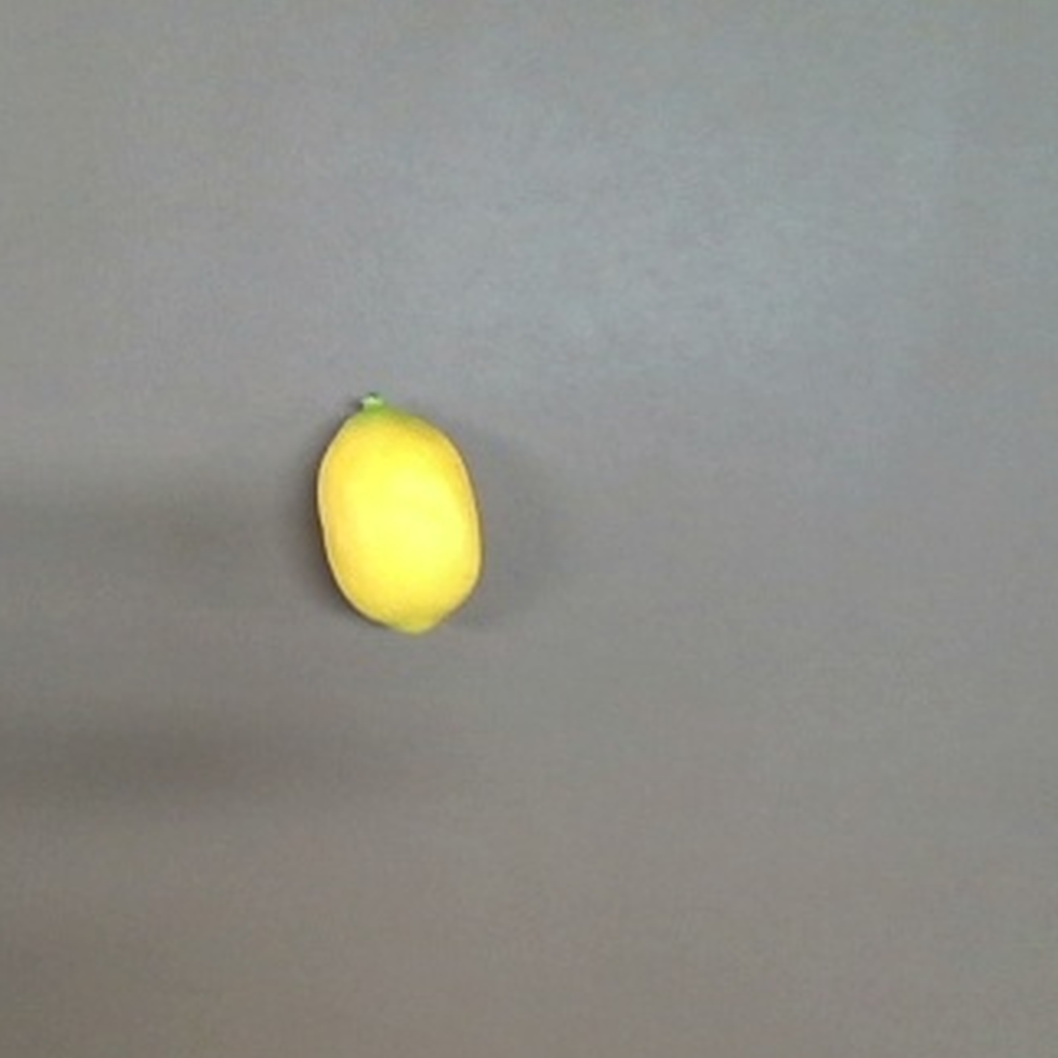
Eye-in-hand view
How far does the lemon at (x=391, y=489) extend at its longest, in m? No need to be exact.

0.09 m.

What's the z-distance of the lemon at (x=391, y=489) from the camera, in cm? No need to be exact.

47 cm.

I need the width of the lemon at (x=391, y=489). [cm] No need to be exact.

6 cm.

